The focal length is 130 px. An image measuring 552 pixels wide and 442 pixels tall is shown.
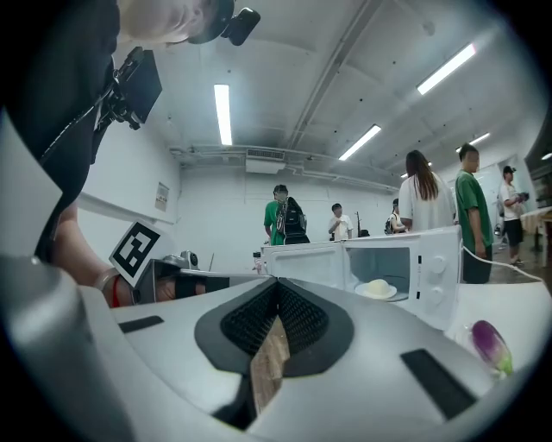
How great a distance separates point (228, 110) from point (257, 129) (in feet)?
3.765

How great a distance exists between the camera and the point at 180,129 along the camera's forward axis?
2.084 m

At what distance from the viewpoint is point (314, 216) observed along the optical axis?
3685 millimetres

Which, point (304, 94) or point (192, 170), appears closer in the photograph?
point (304, 94)

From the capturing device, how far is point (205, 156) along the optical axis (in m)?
2.964

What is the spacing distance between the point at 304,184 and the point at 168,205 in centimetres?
372.9

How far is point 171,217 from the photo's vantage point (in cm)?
273.3

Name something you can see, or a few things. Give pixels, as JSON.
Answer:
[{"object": "white plate", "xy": [391, 292]}]

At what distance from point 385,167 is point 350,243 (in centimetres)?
588.5

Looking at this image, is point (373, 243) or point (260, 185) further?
point (260, 185)

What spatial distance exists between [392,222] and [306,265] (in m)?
2.422

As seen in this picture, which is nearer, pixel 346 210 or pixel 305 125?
pixel 305 125

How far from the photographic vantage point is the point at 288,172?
3752 millimetres

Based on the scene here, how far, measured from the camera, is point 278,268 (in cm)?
46.0

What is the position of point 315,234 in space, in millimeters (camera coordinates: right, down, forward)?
(1083, 558, 3588)

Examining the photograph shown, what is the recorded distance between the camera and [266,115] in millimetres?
2260

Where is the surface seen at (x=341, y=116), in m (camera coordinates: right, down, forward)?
(1.497, -2.257, 2.403)

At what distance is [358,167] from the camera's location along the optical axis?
4070 millimetres
